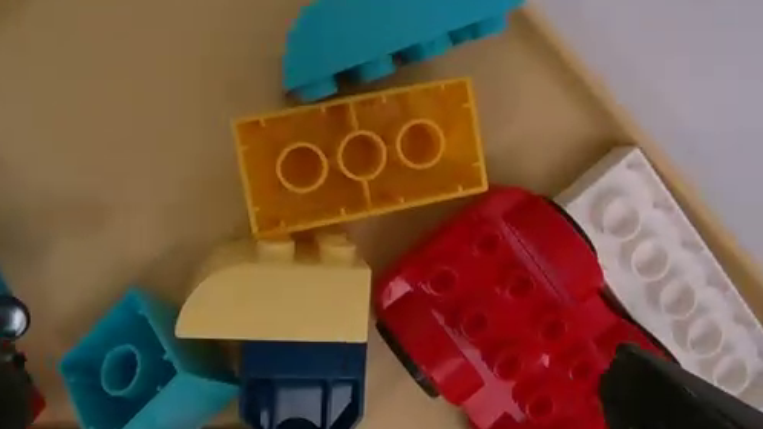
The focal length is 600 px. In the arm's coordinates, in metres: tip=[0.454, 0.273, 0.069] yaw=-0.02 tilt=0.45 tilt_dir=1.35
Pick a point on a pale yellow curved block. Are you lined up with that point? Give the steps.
Pale yellow curved block: pixel (275, 301)
Going straight down, the gripper lands at: (291, 289)
Offset right in the image: about -0.004 m
Offset up in the image: about -0.003 m
Image right, in the arm's axes = (cos(yaw), sin(yaw)) = (cos(-0.02), sin(-0.02)) = (1.000, -0.020)
Image up, in the arm's axes = (-sin(yaw), cos(yaw)) = (0.020, 1.000)
Move = offset right * image right + offset up * image up = -0.004 * (1.000, -0.020) + (-0.003) * (0.020, 1.000) = (-0.004, -0.003) m
Target = tip + move = (0.454, 0.273) + (-0.004, -0.003) = (0.450, 0.270) m
Length of the move = sqrt((-0.004)^2 + (-0.003)^2) = 0.005 m
Lined up (within 0.02 m)? 0.005 < 0.02, so yes
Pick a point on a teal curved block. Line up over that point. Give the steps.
Teal curved block: pixel (397, 20)
Going straight down, the gripper lands at: (291, 289)
Offset right in the image: about 0.028 m
Offset up in the image: about 0.069 m
Image right, in the arm's axes = (cos(yaw), sin(yaw)) = (cos(-0.02), sin(-0.02)) = (1.000, -0.020)
Image up, in the arm's axes = (-sin(yaw), cos(yaw)) = (0.020, 1.000)
Move = offset right * image right + offset up * image up = 0.028 * (1.000, -0.020) + 0.069 * (0.020, 1.000) = (0.029, 0.068) m
Target = tip + move = (0.454, 0.273) + (0.029, 0.068) = (0.483, 0.341) m
Length of the move = sqrt(0.029^2 + 0.068^2) = 0.074 m
Lined up before moving (within 0.02 m)? 0.074 >= 0.02, so no
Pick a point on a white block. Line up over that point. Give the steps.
White block: pixel (671, 276)
Going straight down, the gripper lands at: (291, 289)
Offset right in the image: about 0.117 m
Offset up in the image: about -0.004 m
Image right, in the arm's axes = (cos(yaw), sin(yaw)) = (cos(-0.02), sin(-0.02)) = (1.000, -0.020)
Image up, in the arm's axes = (-sin(yaw), cos(yaw)) = (0.020, 1.000)
Move = offset right * image right + offset up * image up = 0.117 * (1.000, -0.020) + (-0.004) * (0.020, 1.000) = (0.117, -0.006) m
Target = tip + move = (0.454, 0.273) + (0.117, -0.006) = (0.571, 0.267) m
Length of the move = sqrt(0.117^2 + (-0.006)^2) = 0.117 m
Lined up before moving (within 0.02 m)? 0.117 >= 0.02, so no
